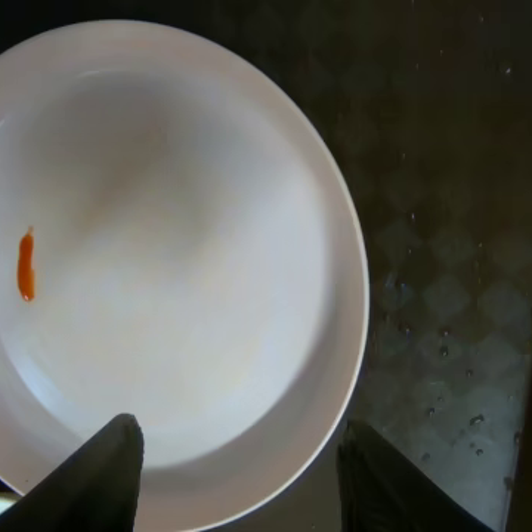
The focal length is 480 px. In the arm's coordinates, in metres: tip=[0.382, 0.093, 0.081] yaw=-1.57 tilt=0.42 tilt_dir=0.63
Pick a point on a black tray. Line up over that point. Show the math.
Black tray: pixel (479, 102)
Spot straight below the gripper: (296, 337)
Offset right in the image ≈ 0.059 m
Offset up in the image ≈ 0.083 m
Image right, in the arm's axes = (cos(yaw), sin(yaw)) = (cos(-1.57), sin(-1.57)) = (0.001, -1.000)
Image up, in the arm's axes = (-sin(yaw), cos(yaw)) = (1.000, 0.001)
Move = offset right × image right + offset up × image up = 0.059 × (0.001, -1.000) + 0.083 × (1.000, 0.001) = (0.083, -0.059) m
Target = tip + move = (0.382, 0.093) + (0.083, -0.059) = (0.465, 0.034) m
Distance to move = √(0.083² + (-0.059)²) = 0.102 m
Lined up before moving (within 0.02 m)? 0.102 ≥ 0.02, so no
